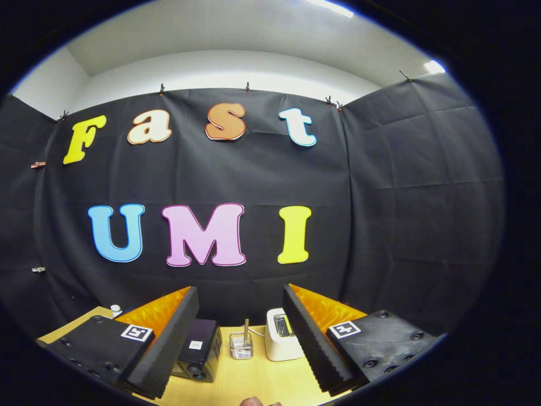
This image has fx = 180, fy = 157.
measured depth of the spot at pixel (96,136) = 25.0in.
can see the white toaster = Yes.
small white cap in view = Yes.
